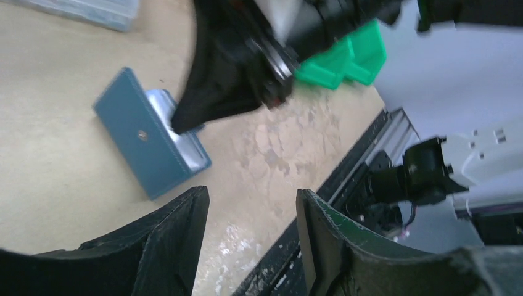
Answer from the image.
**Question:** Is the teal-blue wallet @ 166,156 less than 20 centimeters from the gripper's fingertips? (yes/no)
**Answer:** Yes

